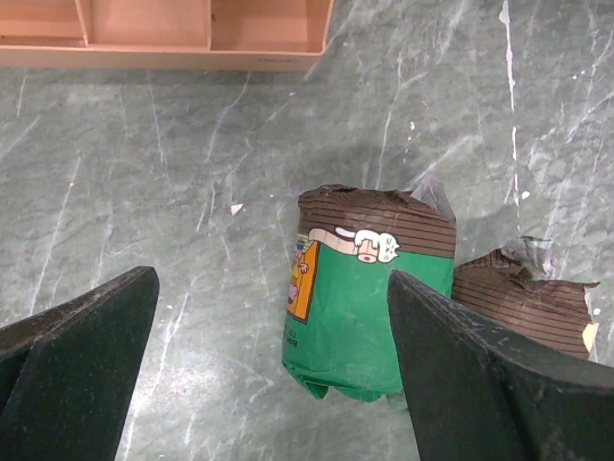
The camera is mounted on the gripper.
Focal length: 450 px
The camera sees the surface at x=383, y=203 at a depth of 0.287 metres.
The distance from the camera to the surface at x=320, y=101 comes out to 0.367 metres.
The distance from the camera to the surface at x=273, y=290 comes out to 0.367 metres.
